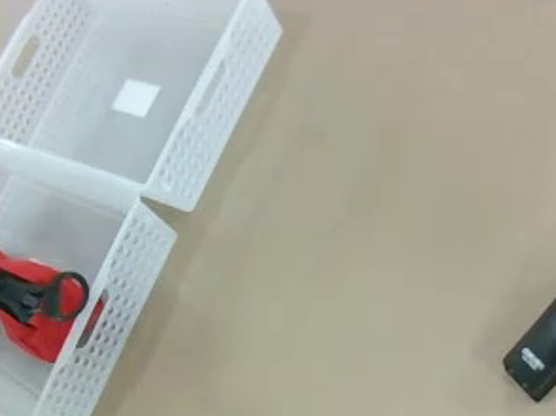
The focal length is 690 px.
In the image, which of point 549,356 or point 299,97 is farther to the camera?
point 299,97

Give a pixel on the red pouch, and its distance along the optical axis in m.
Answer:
(38,333), 0.536 m

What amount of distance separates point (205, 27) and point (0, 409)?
0.412 m

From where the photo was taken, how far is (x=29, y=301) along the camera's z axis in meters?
0.513

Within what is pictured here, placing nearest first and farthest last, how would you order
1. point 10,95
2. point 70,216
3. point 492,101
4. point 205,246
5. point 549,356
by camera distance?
point 549,356 → point 492,101 → point 205,246 → point 70,216 → point 10,95

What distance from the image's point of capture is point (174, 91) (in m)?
0.658

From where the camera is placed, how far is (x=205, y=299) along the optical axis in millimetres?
551

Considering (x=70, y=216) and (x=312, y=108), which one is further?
(x=70, y=216)

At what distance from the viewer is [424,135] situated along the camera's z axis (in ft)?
1.714

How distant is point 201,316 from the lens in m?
0.545

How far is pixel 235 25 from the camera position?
56.1cm

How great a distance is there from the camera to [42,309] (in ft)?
1.674

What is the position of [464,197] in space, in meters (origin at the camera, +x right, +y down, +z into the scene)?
(0.135, -0.010, 0.488)

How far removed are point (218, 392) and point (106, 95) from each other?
1.153 ft

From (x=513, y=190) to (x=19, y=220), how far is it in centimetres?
49.1

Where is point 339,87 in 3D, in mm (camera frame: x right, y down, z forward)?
(53, -102, 575)

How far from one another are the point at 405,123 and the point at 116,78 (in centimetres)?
32.6

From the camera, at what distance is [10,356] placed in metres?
0.625

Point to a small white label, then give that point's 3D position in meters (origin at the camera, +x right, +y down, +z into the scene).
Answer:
(139, 97), at (-0.137, -0.114, 0.679)
